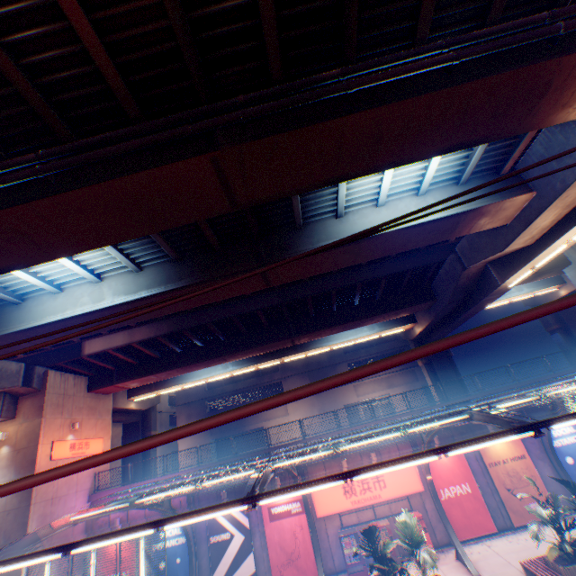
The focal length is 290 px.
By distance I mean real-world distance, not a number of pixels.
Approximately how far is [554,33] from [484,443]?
9.66 meters

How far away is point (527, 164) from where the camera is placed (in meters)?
11.4

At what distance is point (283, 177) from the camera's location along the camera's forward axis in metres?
7.90

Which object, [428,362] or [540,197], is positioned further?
[428,362]

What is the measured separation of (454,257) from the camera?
18.2 metres

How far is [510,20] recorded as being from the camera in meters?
7.24

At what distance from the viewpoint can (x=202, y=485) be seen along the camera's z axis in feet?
31.8

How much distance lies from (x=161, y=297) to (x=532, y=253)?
57.2ft

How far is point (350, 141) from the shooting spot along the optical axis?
24.2ft

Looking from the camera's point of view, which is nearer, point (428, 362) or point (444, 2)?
point (444, 2)

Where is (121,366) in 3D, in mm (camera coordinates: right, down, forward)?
(-12901, 6118, 22375)

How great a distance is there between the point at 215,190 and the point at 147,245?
5.13 metres

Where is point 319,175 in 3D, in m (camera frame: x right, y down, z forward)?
(0.88, -3.17, 8.14)

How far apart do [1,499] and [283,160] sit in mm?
23772

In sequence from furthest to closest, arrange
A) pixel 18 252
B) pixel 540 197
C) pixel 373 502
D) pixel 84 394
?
pixel 84 394 → pixel 373 502 → pixel 540 197 → pixel 18 252

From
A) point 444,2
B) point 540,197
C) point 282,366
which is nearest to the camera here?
point 444,2

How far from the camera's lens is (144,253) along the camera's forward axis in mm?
11633

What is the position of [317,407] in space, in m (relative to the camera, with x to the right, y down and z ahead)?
(3.98, 16.23, 39.19)

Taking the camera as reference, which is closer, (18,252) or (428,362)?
(18,252)

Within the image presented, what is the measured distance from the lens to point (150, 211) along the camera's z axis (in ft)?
25.9

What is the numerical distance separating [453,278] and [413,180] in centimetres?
994

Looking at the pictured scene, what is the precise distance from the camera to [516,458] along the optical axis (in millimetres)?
17453

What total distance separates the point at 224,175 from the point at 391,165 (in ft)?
15.9
